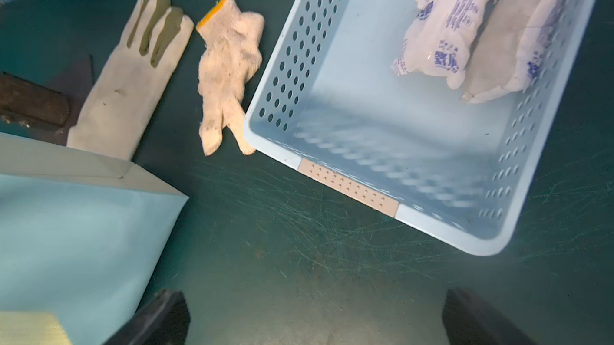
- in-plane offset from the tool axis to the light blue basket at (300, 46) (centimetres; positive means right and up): [-1, 4]
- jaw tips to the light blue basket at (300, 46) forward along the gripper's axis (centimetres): 24
